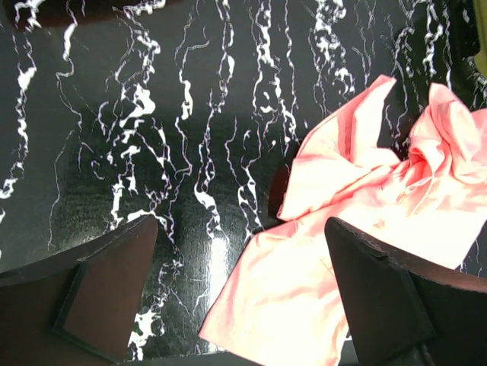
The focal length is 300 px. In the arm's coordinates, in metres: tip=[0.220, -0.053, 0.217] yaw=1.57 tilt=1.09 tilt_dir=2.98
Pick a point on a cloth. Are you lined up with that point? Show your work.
Cloth: at (276, 314)
Spot straight below the gripper: (189, 235)
Error right in the picture ≈ 0.110 m
Error up in the picture ≈ -0.092 m
Picture right, in the arm's axes = (cos(yaw), sin(yaw)) = (cos(1.57), sin(1.57)) = (0.001, 1.000)
Picture up, in the arm's axes = (-sin(yaw), cos(yaw)) = (-1.000, 0.001)
Move = error right * picture right + error up * picture up = 0.110 * (0.001, 1.000) + (-0.092) * (-1.000, 0.001) = (0.092, 0.110) m
Goal = tip + move = (0.220, -0.053) + (0.092, 0.110) = (0.312, 0.057) m
Length of the move = sqrt(0.092^2 + 0.110^2) = 0.143 m
Lined up (within 0.02 m)? 0.143 >= 0.02, so no
